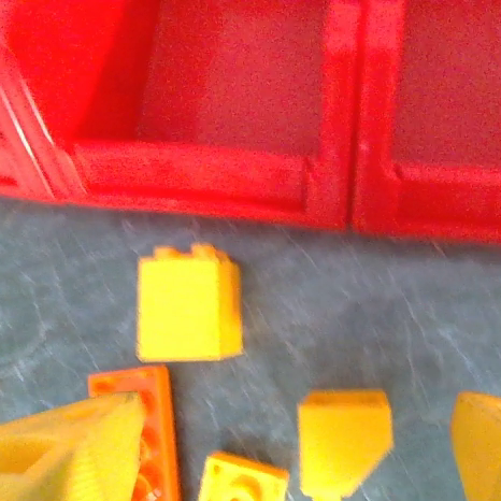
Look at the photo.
- If you kept only the pixel columns with index below width / 2, would the yellow sloped brick at pixel (343,439) still be visible?
- no
- If this photo were flipped vertically, which side would the yellow sloped brick at pixel (343,439) be on, right or left?
- right
